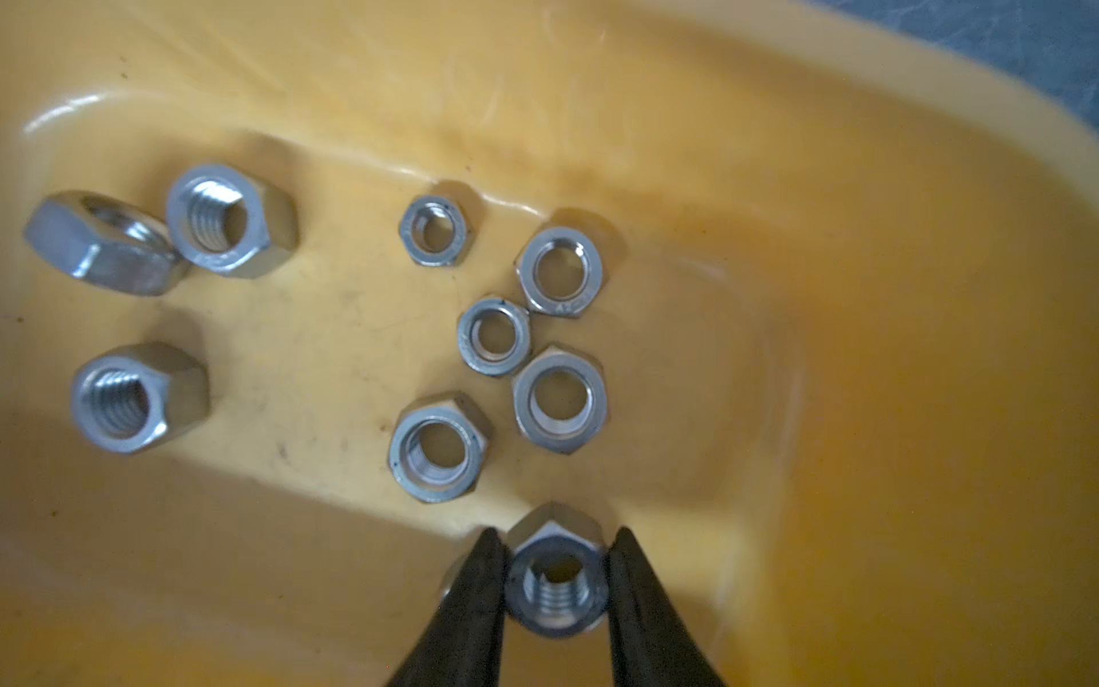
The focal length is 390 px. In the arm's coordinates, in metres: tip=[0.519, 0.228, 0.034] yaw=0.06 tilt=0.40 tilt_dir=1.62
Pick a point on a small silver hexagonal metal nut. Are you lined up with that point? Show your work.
Small silver hexagonal metal nut: pixel (555, 585)
Going straight down, the gripper lands at: (553, 554)
Offset right in the picture ≈ 0.000 m
Offset up in the picture ≈ -0.005 m
Picture right, in the arm's axes = (cos(yaw), sin(yaw)) = (cos(0.06), sin(0.06)) = (0.998, 0.060)
Picture up, in the arm's axes = (-sin(yaw), cos(yaw)) = (-0.060, 0.998)
Move = offset right × picture right + offset up × picture up = 0.000 × (0.998, 0.060) + (-0.005) × (-0.060, 0.998) = (0.000, -0.005) m
Goal = tip + move = (0.519, 0.228) + (0.000, -0.005) = (0.519, 0.223) m
Distance to move = √(0.000² + (-0.005)²) = 0.005 m
Lined up (within 0.02 m)? 0.005 < 0.02, so yes
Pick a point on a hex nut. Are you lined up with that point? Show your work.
Hex nut: pixel (238, 247)
Going straight down, the gripper lands at: (553, 554)
Offset right in the picture ≈ -0.078 m
Offset up in the picture ≈ 0.070 m
Picture right, in the arm's axes = (cos(yaw), sin(yaw)) = (cos(0.06), sin(0.06)) = (0.998, 0.060)
Picture up, in the arm's axes = (-sin(yaw), cos(yaw)) = (-0.060, 0.998)
Move = offset right × picture right + offset up × picture up = -0.078 × (0.998, 0.060) + 0.070 × (-0.060, 0.998) = (-0.082, 0.065) m
Goal = tip + move = (0.519, 0.228) + (-0.082, 0.065) = (0.437, 0.293) m
Distance to move = √((-0.082)² + 0.065²) = 0.105 m
Lined up (within 0.02 m)? 0.105 ≥ 0.02, so no
